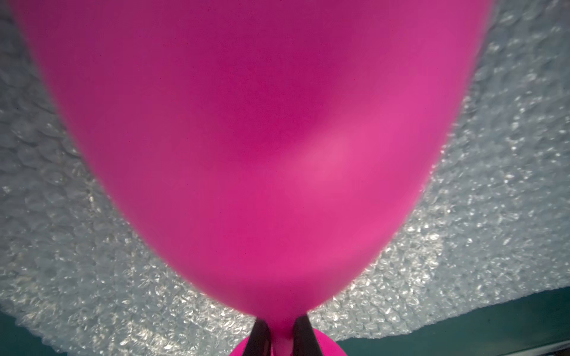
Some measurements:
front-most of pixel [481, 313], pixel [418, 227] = pixel [418, 227]
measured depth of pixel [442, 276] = 0.14 metres
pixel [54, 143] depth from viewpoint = 0.09 metres
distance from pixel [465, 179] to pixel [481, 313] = 0.14 metres
